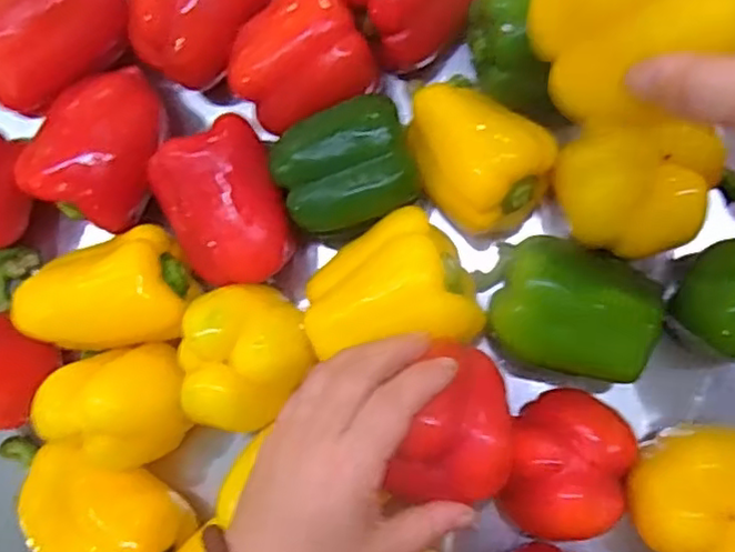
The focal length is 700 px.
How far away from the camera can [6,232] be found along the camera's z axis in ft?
1.599

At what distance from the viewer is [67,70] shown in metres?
0.463

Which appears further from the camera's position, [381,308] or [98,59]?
[98,59]

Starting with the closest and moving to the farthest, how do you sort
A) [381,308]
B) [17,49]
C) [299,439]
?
1. [299,439]
2. [381,308]
3. [17,49]

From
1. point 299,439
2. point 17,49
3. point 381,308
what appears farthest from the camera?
point 17,49

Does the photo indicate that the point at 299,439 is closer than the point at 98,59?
Yes

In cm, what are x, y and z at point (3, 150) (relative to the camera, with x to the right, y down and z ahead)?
(-22.8, -7.8, 46.0)

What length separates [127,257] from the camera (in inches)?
16.71

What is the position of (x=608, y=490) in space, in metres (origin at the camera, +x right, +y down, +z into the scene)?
(0.129, 0.115, 0.364)

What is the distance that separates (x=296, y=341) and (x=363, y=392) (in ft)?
0.301

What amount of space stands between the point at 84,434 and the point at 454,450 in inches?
8.54

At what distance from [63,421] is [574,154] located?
329mm

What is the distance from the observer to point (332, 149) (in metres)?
0.406

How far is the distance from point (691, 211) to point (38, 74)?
39.8cm

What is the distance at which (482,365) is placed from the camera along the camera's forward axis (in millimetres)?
366

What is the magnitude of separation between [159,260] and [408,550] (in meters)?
0.234

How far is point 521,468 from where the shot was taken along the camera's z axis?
36.7 cm

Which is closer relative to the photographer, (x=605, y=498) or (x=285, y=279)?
(x=605, y=498)

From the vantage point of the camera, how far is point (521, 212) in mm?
431

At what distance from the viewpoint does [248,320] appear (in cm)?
40.5

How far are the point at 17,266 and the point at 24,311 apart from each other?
7.9 cm

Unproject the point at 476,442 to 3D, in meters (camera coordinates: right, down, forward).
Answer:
(0.055, 0.083, 0.344)

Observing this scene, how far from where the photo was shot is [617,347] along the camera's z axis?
1.271 ft
